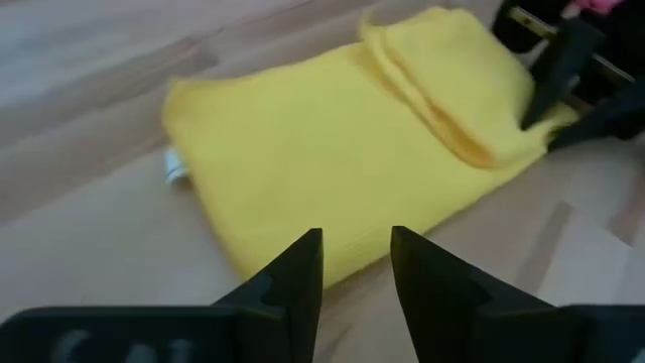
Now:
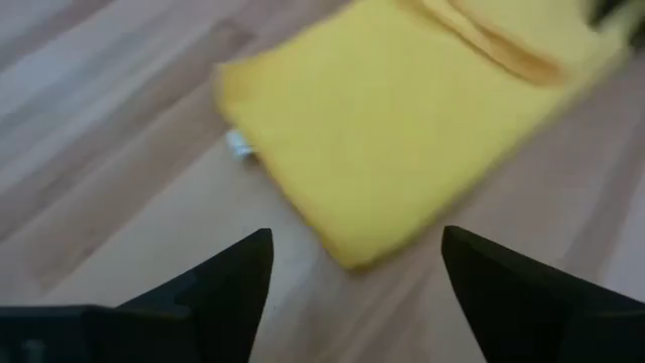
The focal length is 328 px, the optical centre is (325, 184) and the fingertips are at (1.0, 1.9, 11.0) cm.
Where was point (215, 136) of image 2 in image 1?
[148, 148]
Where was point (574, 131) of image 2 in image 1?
[497, 214]
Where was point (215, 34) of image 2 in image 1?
[179, 49]
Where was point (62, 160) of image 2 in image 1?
out of view
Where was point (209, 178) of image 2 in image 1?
[129, 191]
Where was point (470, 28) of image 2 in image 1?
[421, 102]
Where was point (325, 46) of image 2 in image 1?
[285, 87]
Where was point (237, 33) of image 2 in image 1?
[203, 54]
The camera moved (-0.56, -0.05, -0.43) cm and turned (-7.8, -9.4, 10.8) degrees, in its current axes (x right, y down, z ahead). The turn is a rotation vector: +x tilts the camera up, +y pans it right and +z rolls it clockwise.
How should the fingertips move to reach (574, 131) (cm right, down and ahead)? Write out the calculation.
In image 1: (497, 214)
Lens distortion: small
Without the rotation = (497, 214) rotated by (7.8, 9.4, -10.8) degrees = (572, 128)
Parallax in y = 128 - 131 = -3 px, too small to triangulate
Estimated depth ≈ 17.0 cm
Right of the camera ≈ 13.1 cm
Down from the camera ≈ -2.8 cm
From the fingertips = (right, down, depth) - fingertips = (13.1, -2.8, 17.0) - (1.0, 1.9, 11.0) = (12.1, -4.7, 6.0) cm
Between the fingers? no
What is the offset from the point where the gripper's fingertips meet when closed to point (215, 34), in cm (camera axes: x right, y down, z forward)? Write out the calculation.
In image 1: (179, 49)
Lens distortion: small
Without the rotation = (179, 49) rotated by (7.8, 9.4, -10.8) degrees = (207, 30)
Parallax in x = 207 - 215 = -8 px, too small to triangulate
Estimated depth ≈ 23.5 cm
Right of the camera ≈ -8.0 cm
Down from the camera ≈ -10.9 cm
From the fingertips = (right, down, depth) - fingertips = (-8.0, -10.9, 23.5) - (1.0, 1.9, 11.0) = (-9.0, -12.8, 12.5) cm
Between the fingers? no
